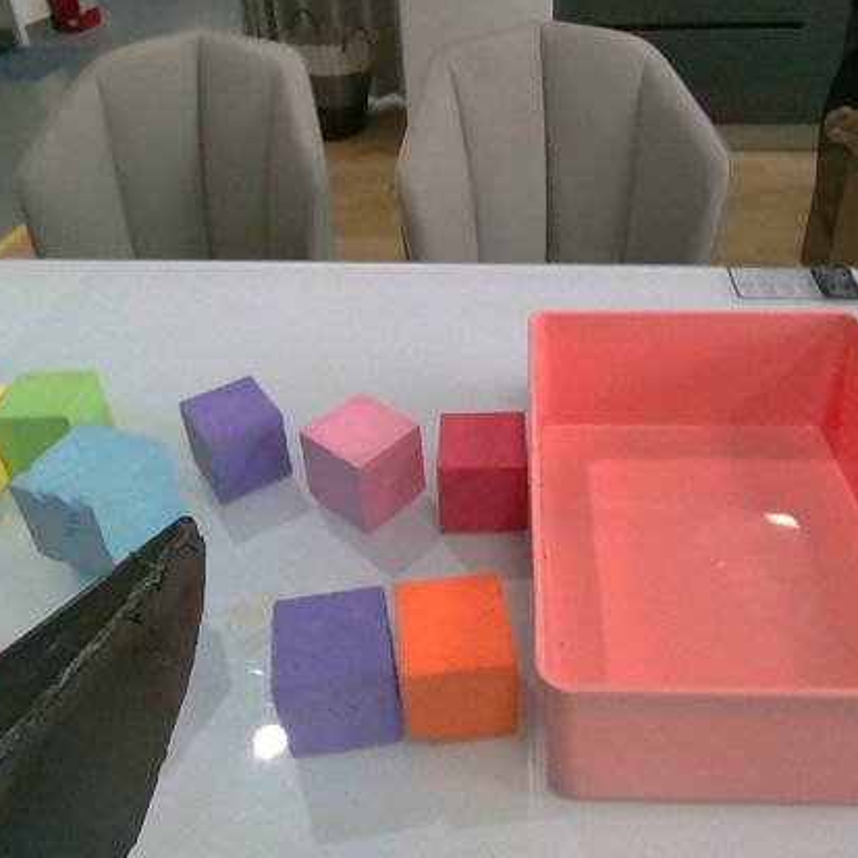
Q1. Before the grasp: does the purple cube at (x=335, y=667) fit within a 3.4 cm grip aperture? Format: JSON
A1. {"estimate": false}

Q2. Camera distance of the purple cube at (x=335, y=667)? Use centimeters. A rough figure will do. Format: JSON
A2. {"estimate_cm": 41}

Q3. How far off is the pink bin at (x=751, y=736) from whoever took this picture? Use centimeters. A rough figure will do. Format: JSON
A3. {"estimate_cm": 37}

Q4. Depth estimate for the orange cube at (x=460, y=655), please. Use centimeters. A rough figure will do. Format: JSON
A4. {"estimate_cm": 42}

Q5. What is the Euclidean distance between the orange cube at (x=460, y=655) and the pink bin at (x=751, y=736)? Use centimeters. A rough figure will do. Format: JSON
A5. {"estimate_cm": 14}

